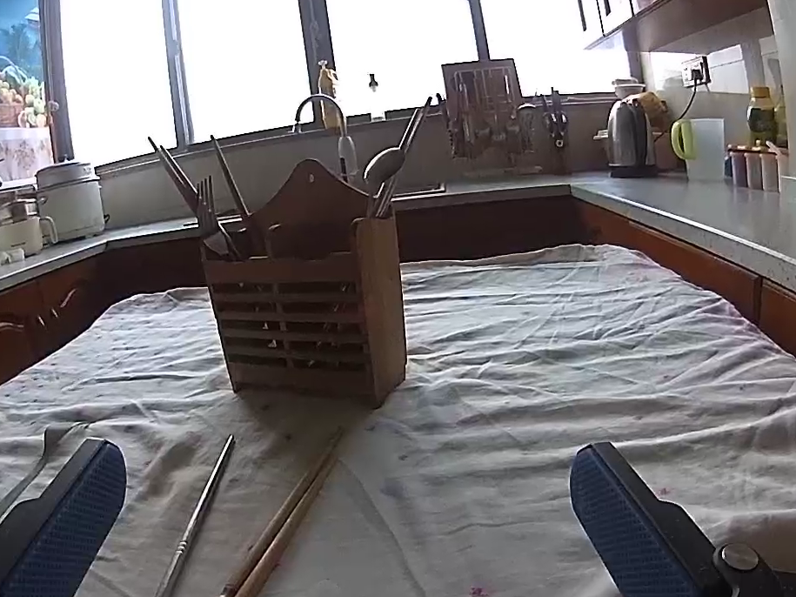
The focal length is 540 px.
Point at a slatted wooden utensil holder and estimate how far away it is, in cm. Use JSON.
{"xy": [312, 316], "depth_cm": 39.9}
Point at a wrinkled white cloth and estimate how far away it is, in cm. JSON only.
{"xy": [551, 387], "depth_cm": 37.3}
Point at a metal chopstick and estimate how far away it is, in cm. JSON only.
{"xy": [179, 561], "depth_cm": 23.9}
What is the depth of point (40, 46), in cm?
215.7
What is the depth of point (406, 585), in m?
0.211
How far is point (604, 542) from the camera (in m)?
0.089
